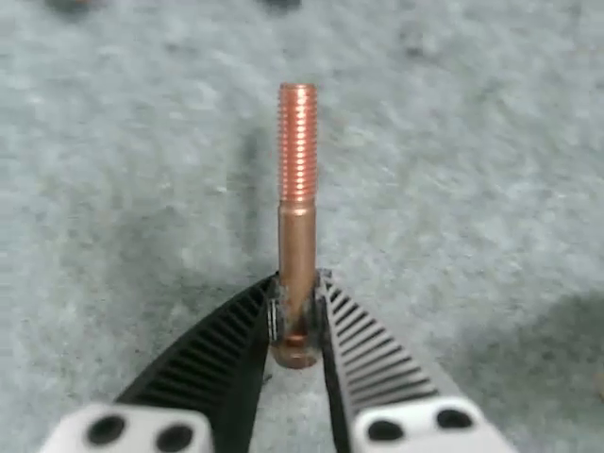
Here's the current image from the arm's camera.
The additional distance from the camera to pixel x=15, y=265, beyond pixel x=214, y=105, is 5 cm.
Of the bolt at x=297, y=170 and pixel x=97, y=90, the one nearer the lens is the bolt at x=297, y=170.
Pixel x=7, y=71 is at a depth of 16 cm.
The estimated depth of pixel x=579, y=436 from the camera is 17 cm.
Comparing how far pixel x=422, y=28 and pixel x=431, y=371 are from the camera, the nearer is pixel x=431, y=371.
